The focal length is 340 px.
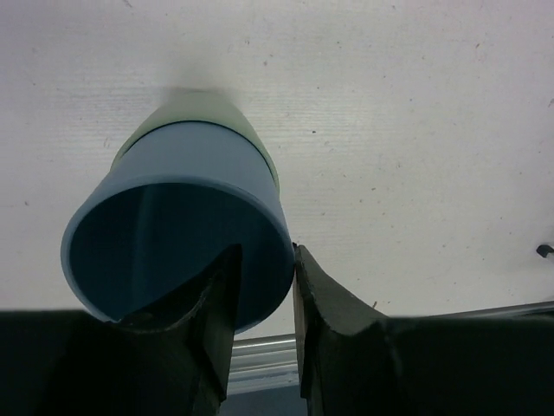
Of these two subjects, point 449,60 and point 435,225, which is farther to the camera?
point 435,225

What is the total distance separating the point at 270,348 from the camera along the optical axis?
0.39 meters

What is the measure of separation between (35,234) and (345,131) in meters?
0.26

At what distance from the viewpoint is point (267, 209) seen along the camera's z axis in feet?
0.38

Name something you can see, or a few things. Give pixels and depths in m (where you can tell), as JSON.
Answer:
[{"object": "light blue cup", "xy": [182, 225], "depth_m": 0.186}, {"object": "pale green cup", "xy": [212, 108]}]

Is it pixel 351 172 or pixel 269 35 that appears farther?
pixel 351 172

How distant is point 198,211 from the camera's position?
0.637 ft

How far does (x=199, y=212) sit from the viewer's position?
0.19 meters

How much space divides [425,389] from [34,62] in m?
0.26

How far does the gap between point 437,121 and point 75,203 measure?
0.30m

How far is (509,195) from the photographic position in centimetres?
34.3

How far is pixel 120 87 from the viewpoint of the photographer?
222 mm

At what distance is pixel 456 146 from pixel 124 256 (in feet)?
0.93

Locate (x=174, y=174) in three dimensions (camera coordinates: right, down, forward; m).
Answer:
(-0.033, -0.011, 0.104)

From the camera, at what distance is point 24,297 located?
290mm

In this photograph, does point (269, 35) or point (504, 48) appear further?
point (504, 48)

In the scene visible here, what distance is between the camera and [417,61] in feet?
0.83

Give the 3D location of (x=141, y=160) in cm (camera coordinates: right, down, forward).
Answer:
(-4.8, -1.7, 11.5)
